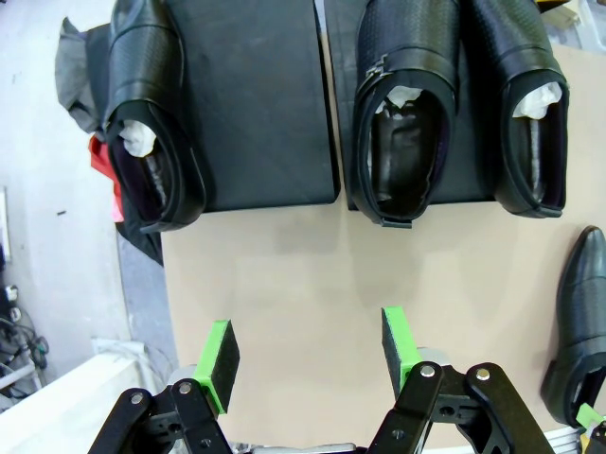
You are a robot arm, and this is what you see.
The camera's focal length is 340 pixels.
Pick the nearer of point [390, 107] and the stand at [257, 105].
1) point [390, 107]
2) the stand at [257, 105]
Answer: 1
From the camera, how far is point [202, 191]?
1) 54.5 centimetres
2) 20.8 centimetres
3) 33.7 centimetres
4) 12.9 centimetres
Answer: 3
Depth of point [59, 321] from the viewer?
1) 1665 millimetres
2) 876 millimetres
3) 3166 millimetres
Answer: 1
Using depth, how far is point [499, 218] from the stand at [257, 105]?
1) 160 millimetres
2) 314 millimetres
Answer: 2
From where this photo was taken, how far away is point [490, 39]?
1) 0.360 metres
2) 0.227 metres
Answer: 2
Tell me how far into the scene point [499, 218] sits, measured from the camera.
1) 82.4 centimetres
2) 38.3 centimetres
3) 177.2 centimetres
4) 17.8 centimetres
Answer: 2
